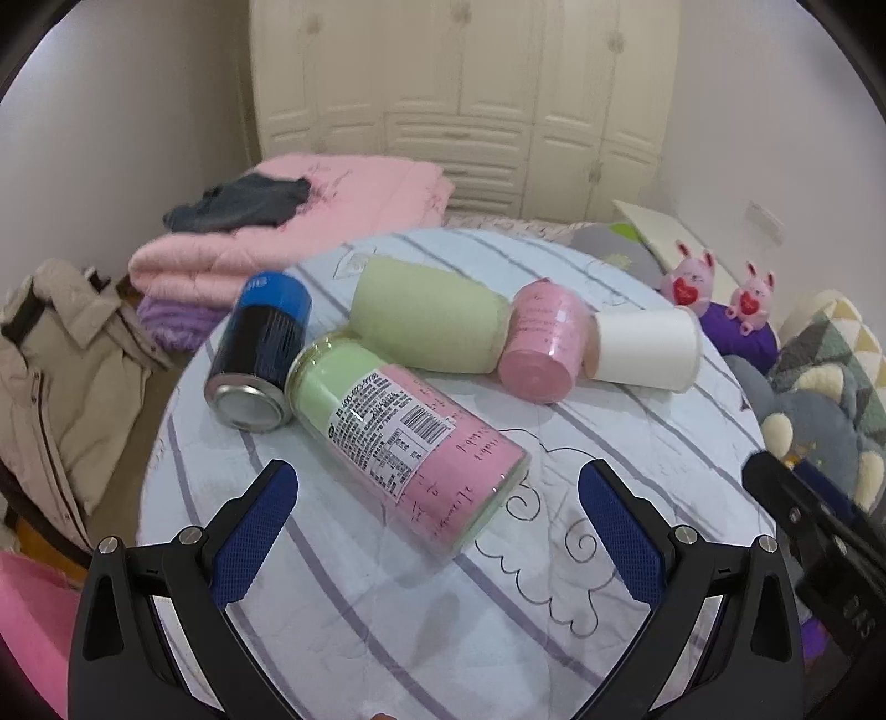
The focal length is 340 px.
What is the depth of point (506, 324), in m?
0.229
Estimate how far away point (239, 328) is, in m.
0.206
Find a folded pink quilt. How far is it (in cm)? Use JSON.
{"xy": [311, 221], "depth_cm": 81.7}
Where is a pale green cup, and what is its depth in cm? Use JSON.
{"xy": [426, 316], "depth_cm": 22.3}
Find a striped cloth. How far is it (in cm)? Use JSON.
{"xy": [635, 442], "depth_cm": 21.9}
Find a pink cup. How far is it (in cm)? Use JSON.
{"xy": [546, 346], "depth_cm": 21.2}
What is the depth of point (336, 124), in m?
1.533
